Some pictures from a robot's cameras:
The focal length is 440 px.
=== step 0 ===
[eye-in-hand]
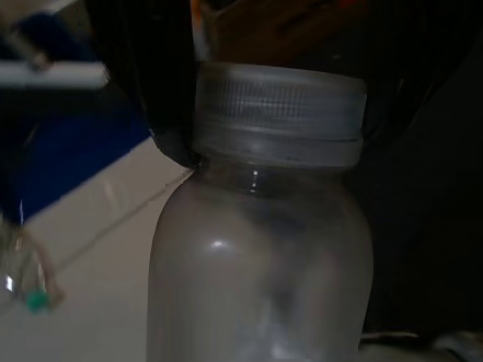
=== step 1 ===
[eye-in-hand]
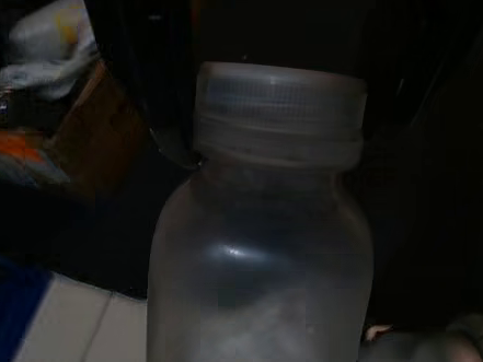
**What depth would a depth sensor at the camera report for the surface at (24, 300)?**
About 0.513m from the camera.

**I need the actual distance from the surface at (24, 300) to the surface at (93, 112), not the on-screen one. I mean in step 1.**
I get 0.248m.

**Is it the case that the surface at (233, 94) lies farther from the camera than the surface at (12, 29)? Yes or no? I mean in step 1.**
No.

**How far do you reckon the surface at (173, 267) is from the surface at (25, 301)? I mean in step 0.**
It's about 0.517m.

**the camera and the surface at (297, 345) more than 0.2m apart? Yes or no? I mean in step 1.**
No.

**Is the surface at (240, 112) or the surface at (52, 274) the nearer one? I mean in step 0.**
The surface at (240, 112), I think.

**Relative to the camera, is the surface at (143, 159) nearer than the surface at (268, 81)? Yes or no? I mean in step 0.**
No.

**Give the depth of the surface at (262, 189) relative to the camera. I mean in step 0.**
Maybe 0.087m.

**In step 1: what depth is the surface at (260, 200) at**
0.087m, roughly.

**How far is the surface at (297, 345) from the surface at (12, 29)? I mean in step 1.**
roughly 0.493m

